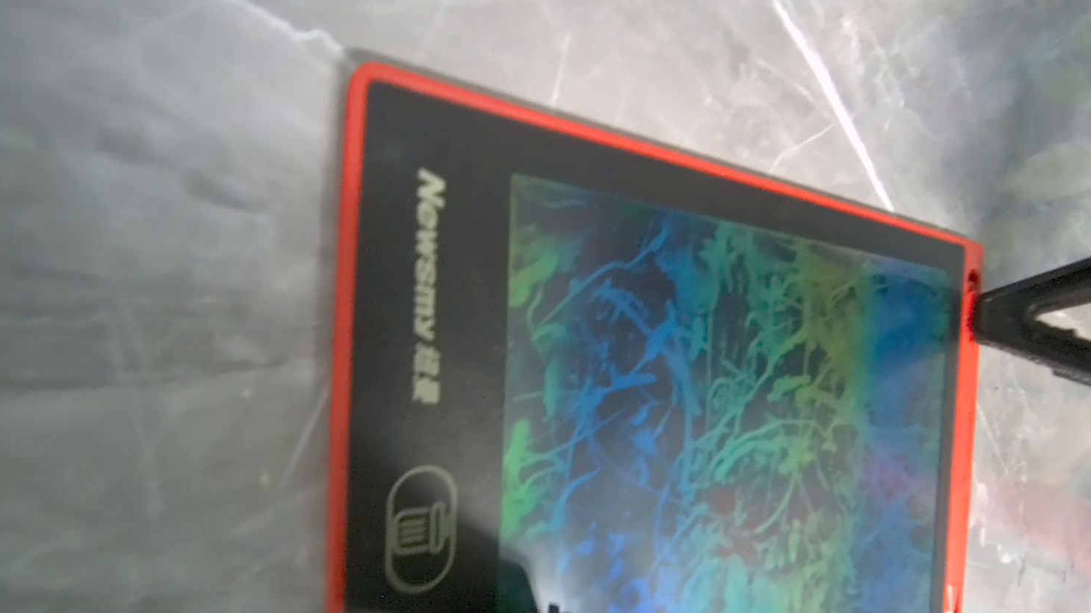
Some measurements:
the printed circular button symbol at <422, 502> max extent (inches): 0.8
